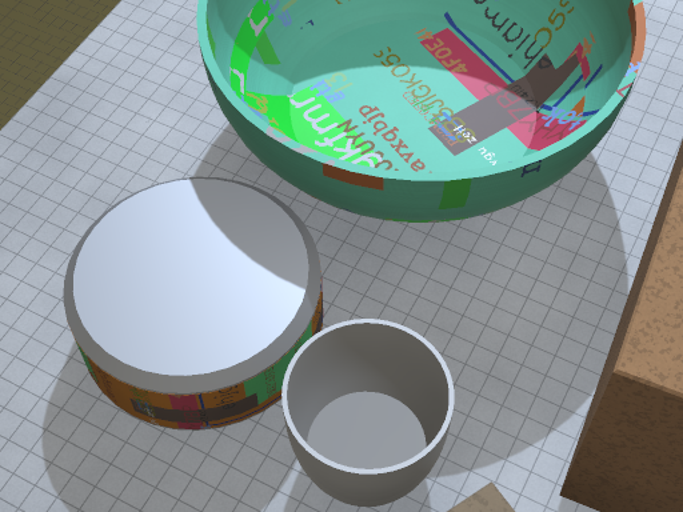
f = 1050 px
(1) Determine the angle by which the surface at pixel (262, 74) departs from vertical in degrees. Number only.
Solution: 43
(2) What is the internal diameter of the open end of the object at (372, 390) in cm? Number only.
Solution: 4.7
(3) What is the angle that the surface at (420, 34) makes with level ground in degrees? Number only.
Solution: 0
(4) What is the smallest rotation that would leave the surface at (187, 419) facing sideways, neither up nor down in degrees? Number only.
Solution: 0
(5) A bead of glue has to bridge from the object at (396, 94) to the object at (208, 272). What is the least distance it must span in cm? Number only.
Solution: 0.7
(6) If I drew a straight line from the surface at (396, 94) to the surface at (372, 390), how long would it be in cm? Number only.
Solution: 13.3
